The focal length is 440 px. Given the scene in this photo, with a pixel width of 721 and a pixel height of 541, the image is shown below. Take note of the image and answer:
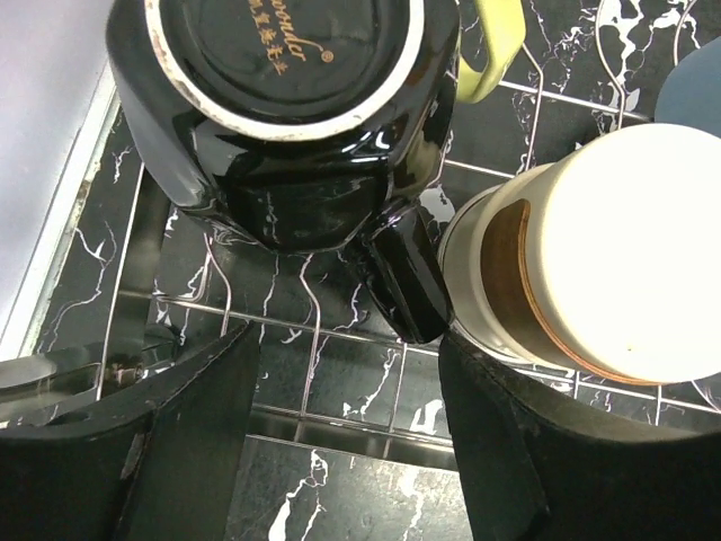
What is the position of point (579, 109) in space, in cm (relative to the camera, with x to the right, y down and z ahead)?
(12.7, -9.1, 24.4)

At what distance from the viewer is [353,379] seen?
23.3 cm

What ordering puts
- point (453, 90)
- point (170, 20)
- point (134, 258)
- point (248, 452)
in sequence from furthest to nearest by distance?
point (248, 452) > point (134, 258) > point (453, 90) > point (170, 20)

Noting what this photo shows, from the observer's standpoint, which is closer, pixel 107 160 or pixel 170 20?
pixel 170 20

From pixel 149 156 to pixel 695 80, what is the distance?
208mm

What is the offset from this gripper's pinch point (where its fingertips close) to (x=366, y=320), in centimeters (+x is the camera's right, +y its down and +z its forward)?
(0.9, 0.6, 8.5)

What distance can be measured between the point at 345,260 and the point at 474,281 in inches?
3.86

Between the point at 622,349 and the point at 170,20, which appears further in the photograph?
the point at 622,349

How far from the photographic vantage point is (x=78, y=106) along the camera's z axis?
0.234 m

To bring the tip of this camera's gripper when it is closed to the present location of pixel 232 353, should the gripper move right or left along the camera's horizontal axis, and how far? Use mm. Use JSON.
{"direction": "left", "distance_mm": 30}

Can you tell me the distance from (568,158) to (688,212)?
3.1 centimetres

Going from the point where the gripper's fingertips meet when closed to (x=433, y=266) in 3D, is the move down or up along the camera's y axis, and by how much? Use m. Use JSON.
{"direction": "up", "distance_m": 0.021}

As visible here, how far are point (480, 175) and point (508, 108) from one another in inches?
1.61

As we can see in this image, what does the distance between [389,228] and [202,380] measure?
55 mm

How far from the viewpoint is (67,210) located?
231 mm

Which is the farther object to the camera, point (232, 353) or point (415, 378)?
point (415, 378)

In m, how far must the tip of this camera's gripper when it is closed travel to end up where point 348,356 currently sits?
0.088

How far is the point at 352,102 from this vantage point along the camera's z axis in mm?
76

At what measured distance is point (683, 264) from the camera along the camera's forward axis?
10.6 cm

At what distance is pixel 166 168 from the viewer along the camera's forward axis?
0.300 ft

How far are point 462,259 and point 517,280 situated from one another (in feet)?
0.144

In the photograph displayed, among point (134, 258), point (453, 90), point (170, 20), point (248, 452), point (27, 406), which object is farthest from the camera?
point (248, 452)

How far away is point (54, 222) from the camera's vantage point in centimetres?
23.1

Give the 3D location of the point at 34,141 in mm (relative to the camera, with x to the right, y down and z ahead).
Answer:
(-166, -69, 228)

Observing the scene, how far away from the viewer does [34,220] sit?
0.757ft

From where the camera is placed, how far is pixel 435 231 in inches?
9.35

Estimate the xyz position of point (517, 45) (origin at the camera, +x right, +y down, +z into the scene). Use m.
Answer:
(0.053, -0.073, 0.140)
